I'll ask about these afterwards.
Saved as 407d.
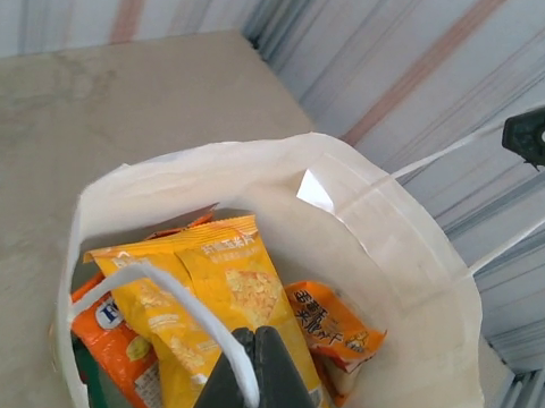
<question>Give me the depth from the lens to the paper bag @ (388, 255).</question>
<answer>11.1 in</answer>
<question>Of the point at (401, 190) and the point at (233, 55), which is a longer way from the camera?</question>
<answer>The point at (233, 55)</answer>
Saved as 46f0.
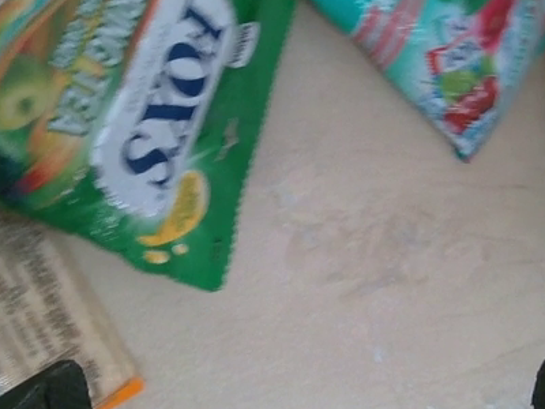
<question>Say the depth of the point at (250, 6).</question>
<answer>9.1 in</answer>
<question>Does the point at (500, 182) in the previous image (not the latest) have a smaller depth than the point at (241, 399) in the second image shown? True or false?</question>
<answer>False</answer>
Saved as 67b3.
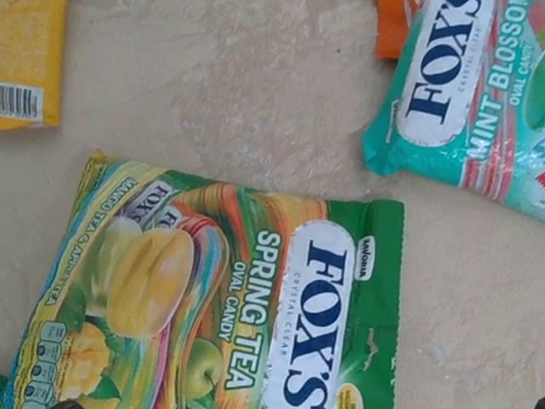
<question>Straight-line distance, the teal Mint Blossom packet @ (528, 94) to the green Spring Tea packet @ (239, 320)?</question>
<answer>6.9 in</answer>
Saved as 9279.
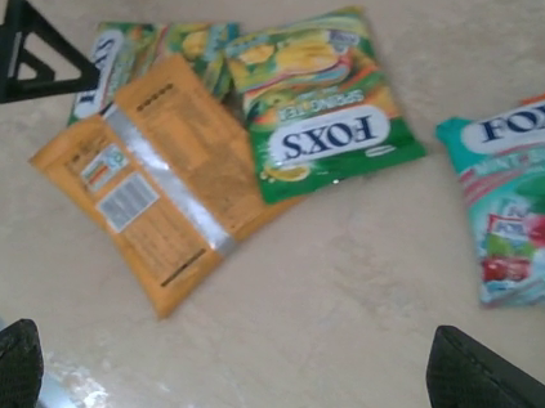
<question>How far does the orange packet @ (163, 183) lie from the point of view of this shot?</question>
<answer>15.7 in</answer>
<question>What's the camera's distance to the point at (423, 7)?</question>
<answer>18.5 in</answer>
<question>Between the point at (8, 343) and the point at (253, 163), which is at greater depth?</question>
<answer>The point at (253, 163)</answer>
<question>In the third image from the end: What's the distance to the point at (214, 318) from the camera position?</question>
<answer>8.6 in</answer>
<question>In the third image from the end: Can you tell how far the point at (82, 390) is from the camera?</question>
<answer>3.8 in</answer>
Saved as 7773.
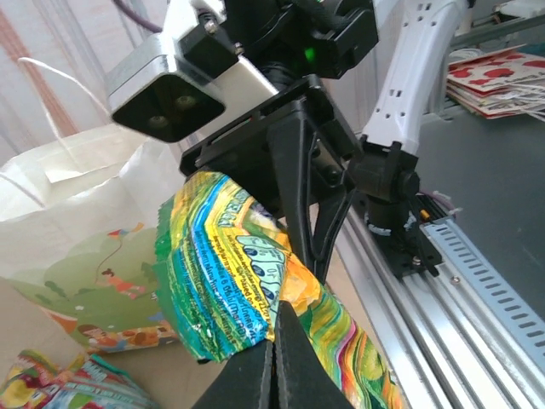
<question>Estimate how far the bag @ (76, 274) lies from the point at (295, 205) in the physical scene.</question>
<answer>10.9 in</answer>
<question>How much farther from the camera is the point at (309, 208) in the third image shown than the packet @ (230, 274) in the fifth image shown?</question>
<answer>6.9 in</answer>
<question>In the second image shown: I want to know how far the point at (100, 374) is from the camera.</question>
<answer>7.3 in</answer>
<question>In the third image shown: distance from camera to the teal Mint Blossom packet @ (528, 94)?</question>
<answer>10.2 in</answer>
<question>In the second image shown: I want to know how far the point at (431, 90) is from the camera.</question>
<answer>10.3 in</answer>
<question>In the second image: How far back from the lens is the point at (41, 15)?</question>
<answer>6.8 in</answer>
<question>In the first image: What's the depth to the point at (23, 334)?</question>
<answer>14.7 in</answer>
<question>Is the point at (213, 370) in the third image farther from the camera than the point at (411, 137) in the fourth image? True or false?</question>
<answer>False</answer>
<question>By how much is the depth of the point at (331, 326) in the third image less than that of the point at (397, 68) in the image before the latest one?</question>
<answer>8.7 in</answer>
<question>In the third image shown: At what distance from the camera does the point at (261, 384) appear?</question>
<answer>8.5 in</answer>
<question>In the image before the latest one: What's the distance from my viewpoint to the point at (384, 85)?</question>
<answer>17.0 in</answer>
